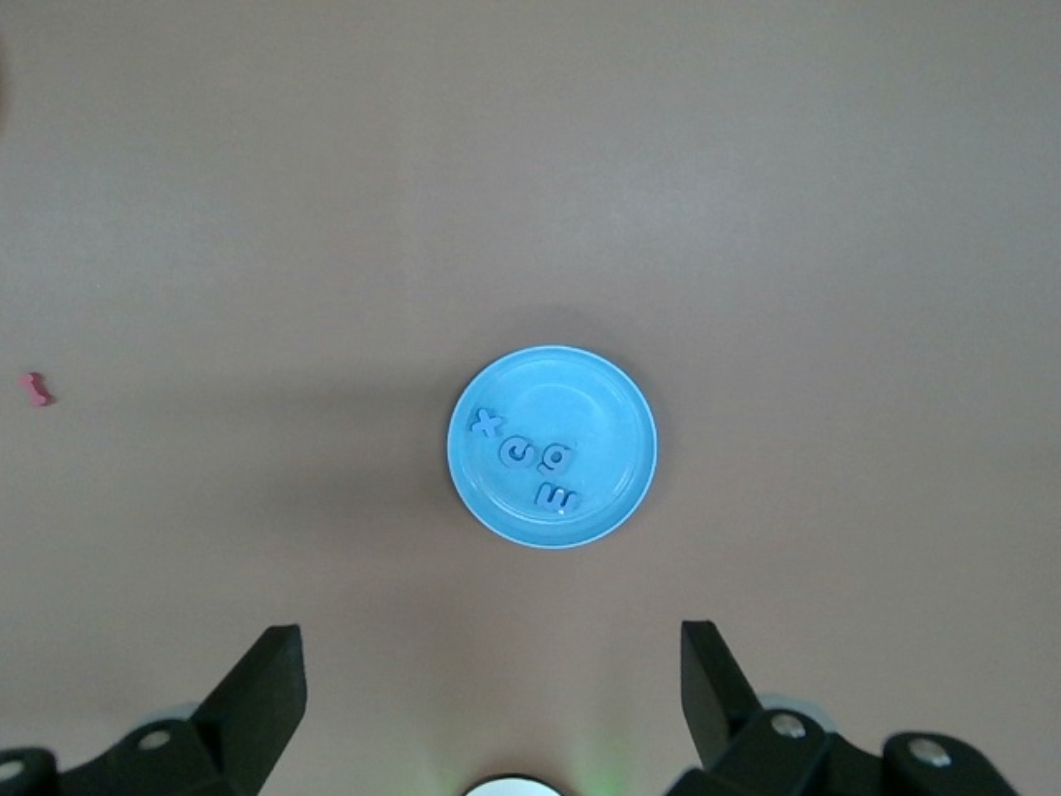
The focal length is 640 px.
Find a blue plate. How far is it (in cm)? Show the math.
Position in the image: (551, 440)
Opposite edges: (448, 447), (657, 447)
Apparent size = 657 - 448 = 209 px
Actual size ≈ 19.8 cm
Depth = focal length × actual size / apparent size = 640 × 19.8 / 209 = 60.6 cm
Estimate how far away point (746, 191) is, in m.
0.58
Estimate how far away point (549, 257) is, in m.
0.60
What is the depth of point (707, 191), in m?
0.58
